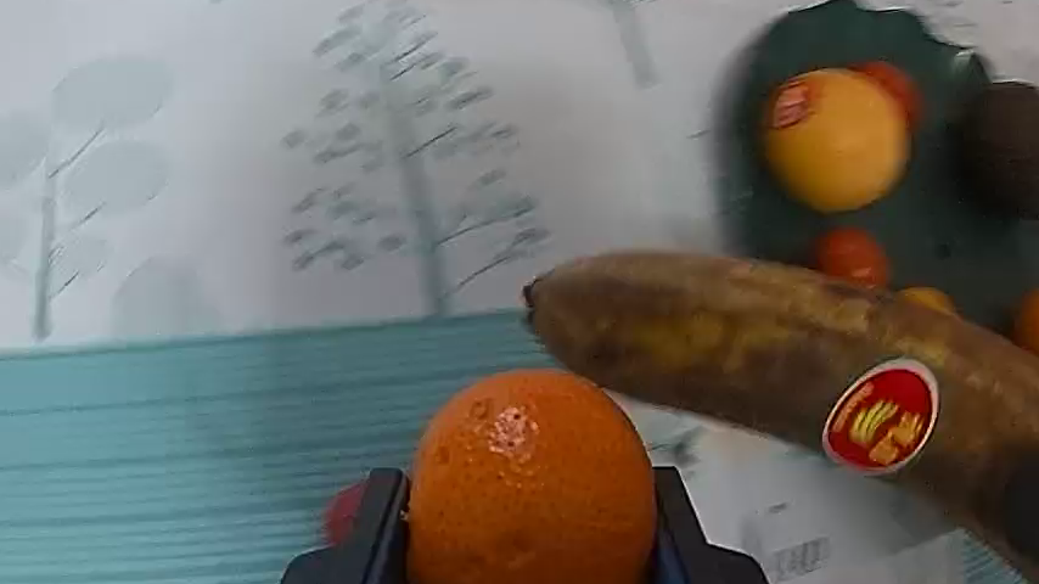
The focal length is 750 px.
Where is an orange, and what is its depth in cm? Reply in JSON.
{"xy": [532, 507], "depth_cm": 9.6}
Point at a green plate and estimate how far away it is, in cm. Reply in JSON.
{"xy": [938, 239], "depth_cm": 29.8}
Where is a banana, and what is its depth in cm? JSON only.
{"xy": [877, 381], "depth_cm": 12.2}
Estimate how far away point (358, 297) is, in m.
0.231
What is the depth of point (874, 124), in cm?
24.6
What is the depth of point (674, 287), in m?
0.142
